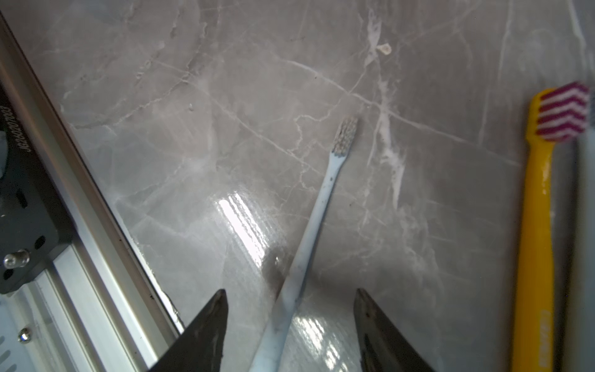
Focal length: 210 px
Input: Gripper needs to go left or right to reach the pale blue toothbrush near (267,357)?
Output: Left.
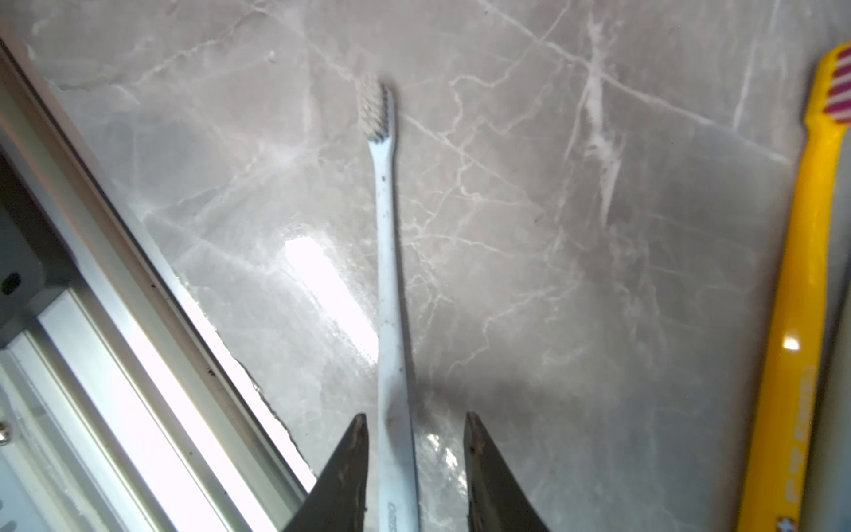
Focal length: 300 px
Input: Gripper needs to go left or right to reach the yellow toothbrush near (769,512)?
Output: Right.
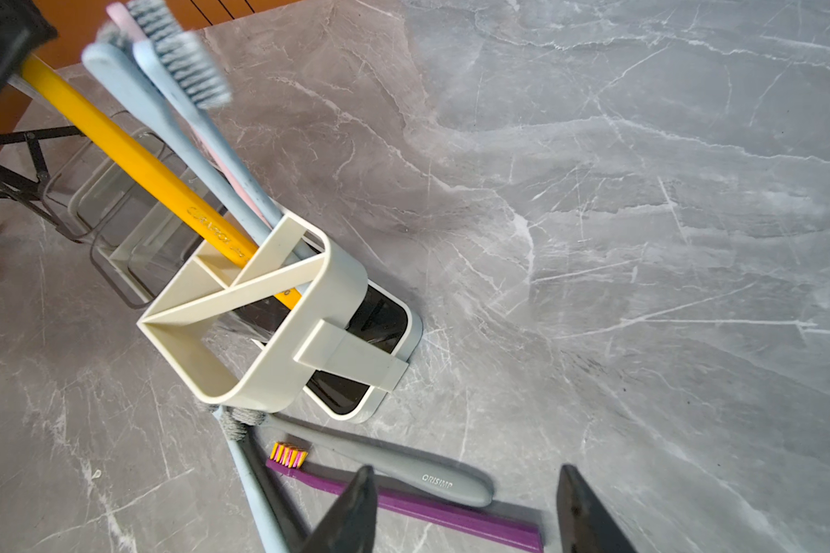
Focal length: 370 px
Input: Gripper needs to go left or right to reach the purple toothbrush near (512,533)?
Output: Right.
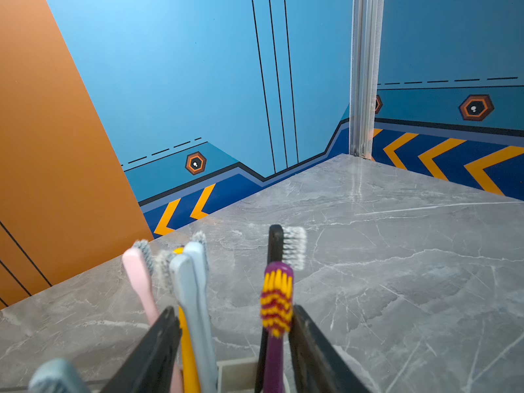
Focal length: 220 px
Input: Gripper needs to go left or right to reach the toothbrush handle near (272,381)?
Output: Right.
